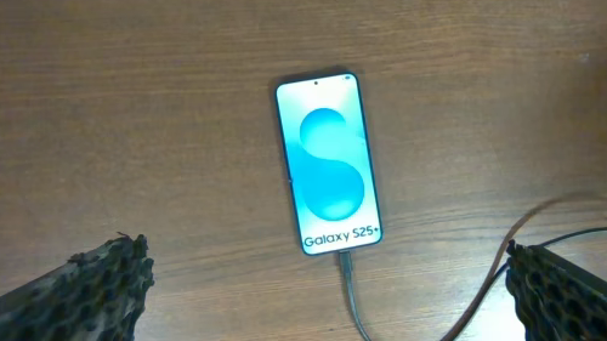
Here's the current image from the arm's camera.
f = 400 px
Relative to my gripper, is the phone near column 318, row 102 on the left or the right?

left

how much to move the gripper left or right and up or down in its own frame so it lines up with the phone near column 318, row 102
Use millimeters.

16 left, 66 down

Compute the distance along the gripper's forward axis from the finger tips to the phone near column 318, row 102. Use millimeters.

254

